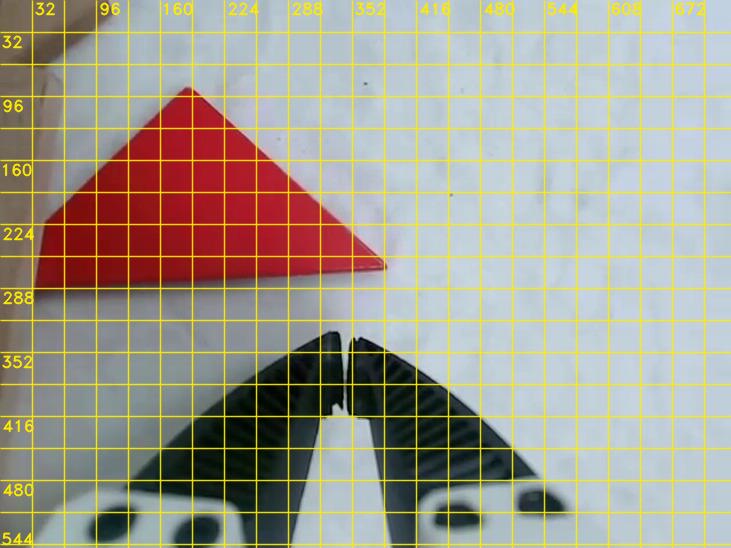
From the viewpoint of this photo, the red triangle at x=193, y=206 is 13 cm away.
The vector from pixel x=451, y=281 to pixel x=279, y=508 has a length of 8 cm.
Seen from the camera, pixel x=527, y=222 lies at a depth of 15 cm.
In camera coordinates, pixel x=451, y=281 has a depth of 14 cm.
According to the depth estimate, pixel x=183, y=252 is 13 cm from the camera.
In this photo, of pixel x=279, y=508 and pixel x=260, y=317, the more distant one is pixel x=260, y=317.
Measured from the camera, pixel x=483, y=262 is 15 cm away.
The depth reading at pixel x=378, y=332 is 14 cm.
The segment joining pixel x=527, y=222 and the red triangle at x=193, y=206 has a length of 9 cm.
